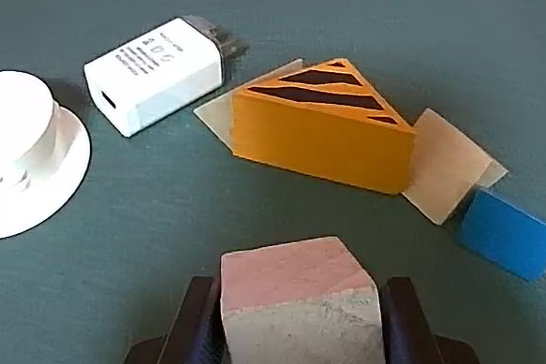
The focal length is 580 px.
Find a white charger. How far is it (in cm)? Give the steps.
Position in the image: (158, 84)
Opposite edges: (96, 106), (222, 41)
Size in pixels = sqrt((222 - 96)**2 + (106 - 41)**2) = 142 px
Actual size ~ 5.1 cm
Distance from the camera = focal length * actual size / size in pixels = 580 * 5.1 / 142 = 20.8 cm
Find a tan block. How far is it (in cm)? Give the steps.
Position in the image: (449, 173)
Opposite edges: (412, 205), (469, 137)
Size in pixels = sqrt((469 - 412)**2 + (205 - 137)**2) = 89 px
Actual size ~ 2.9 cm
Distance from the camera = focal length * actual size / size in pixels = 580 * 2.9 / 89 = 18.9 cm
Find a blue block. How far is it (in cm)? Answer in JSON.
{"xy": [514, 248], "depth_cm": 16.3}
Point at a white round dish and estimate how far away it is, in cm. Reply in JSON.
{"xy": [8, 154], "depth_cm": 16.2}
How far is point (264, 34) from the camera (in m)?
0.249
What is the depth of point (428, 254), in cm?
17.4
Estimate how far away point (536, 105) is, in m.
0.228
